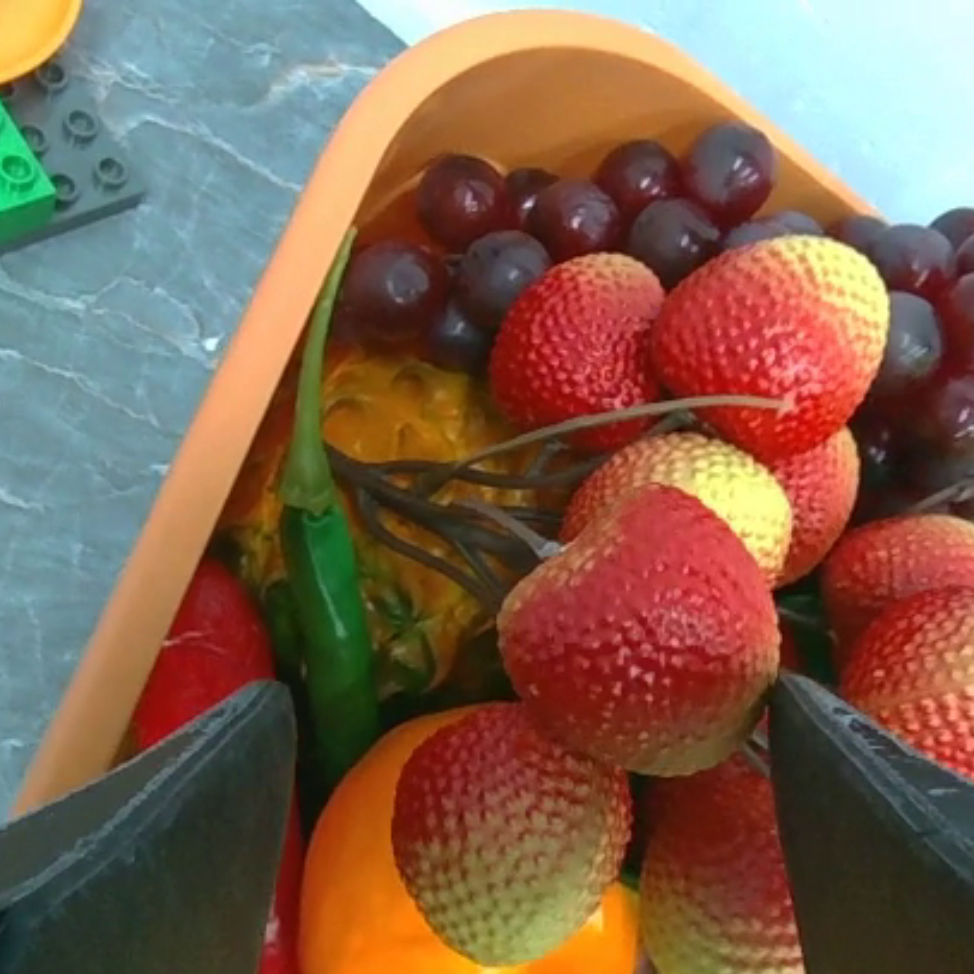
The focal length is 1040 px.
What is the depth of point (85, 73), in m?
0.323
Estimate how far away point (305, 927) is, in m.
0.193
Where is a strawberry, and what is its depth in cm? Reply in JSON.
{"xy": [641, 617], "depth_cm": 13.5}
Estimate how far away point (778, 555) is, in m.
0.186
